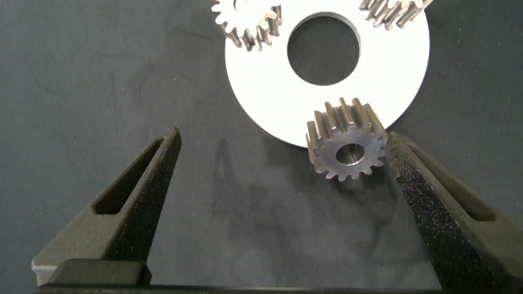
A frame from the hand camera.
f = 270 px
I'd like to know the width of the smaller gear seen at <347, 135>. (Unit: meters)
0.040 meters
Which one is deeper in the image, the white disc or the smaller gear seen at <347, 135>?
the white disc
